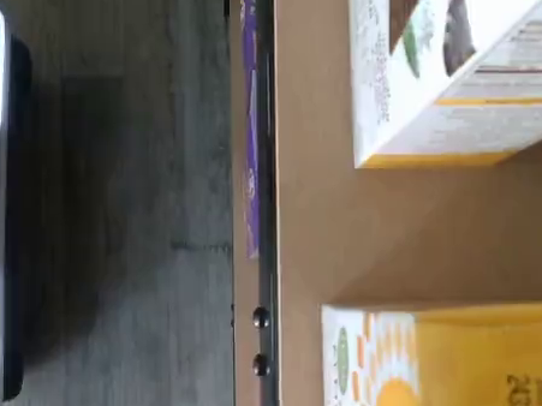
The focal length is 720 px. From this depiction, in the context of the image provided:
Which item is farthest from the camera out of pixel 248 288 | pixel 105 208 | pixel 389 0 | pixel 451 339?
pixel 105 208

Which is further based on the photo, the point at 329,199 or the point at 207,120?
the point at 207,120

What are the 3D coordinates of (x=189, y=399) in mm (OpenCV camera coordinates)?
(-109, 263, 963)

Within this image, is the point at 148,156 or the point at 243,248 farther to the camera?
the point at 148,156

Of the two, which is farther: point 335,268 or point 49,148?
point 49,148

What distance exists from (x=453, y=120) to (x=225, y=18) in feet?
2.905

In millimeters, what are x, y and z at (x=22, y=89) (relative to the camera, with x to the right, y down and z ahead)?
(-298, -136, 869)

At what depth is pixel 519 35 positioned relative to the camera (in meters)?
0.135

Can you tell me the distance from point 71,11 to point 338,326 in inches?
36.02

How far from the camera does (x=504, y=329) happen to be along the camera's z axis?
0.428 feet

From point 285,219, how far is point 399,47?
9.0 centimetres

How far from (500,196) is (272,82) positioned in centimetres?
9.8

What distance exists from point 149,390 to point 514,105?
853mm

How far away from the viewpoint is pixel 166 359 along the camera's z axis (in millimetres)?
968

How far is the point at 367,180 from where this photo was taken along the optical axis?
27.2 cm

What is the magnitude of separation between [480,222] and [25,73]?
732mm

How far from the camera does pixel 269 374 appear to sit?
11.60 inches

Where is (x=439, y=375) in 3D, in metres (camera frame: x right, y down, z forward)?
(0.030, 0.031, 0.129)

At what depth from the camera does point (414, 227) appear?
0.271 metres

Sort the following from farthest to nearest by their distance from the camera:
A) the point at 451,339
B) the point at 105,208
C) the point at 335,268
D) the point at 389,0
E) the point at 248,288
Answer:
the point at 105,208
the point at 248,288
the point at 335,268
the point at 389,0
the point at 451,339

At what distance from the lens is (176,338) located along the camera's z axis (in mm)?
973

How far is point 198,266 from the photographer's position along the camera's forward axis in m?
0.989

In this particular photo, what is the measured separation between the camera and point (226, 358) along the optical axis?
3.197 ft
